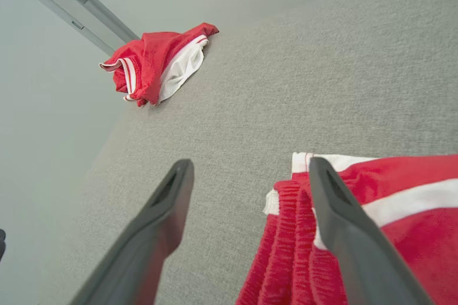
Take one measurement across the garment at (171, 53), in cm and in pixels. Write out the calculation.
Physical size ≈ 19.8 cm
Endpoints: (117, 90), (213, 26)
Size in the image = √((213 − 117)² + (90 − 26)²) = 115 px
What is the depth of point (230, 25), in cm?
84.9
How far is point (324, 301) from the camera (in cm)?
12.5
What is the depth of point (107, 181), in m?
0.426
